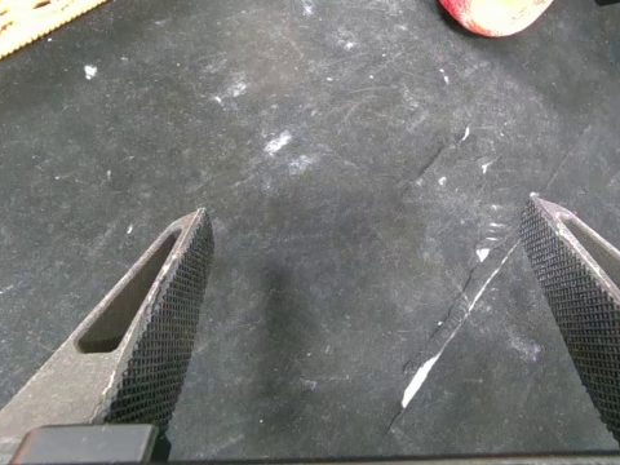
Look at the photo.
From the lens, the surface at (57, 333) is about 16 cm away.
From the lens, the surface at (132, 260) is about 17 cm away.
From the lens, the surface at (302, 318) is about 17 cm away.
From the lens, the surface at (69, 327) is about 16 cm away.
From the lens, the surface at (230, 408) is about 16 cm away.
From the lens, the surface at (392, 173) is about 20 cm away.
